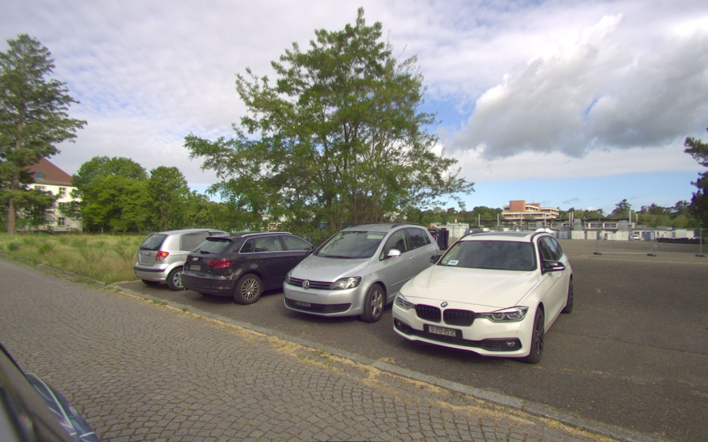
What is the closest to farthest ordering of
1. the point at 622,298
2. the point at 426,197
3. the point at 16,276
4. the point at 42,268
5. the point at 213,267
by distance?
the point at 213,267
the point at 622,298
the point at 16,276
the point at 42,268
the point at 426,197

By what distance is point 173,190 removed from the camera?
59704 mm

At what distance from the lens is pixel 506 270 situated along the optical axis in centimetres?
502

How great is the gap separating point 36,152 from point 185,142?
5622cm

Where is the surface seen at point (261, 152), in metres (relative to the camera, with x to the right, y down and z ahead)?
(-3.13, -2.35, 13.26)

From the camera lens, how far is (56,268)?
14.2m

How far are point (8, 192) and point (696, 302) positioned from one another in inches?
2717

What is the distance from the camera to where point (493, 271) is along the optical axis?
16.1 ft

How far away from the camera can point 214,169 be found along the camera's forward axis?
1448 centimetres

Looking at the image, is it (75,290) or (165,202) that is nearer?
(75,290)

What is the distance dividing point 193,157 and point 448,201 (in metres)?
10.6

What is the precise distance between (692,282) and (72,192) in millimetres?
97891

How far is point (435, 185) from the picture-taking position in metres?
17.1

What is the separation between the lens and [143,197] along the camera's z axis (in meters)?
67.8

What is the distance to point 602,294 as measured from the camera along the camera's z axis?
317 inches

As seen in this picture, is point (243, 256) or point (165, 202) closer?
point (243, 256)

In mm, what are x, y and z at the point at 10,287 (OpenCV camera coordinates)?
(-8900, 1742, 9696)

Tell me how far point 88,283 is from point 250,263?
21.5 feet

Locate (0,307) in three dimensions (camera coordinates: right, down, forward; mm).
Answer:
(-6808, 1668, 7203)

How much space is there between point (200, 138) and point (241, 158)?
5.73ft

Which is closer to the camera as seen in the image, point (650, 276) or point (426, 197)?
point (650, 276)

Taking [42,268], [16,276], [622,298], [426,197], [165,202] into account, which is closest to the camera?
[622,298]

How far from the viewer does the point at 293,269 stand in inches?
254
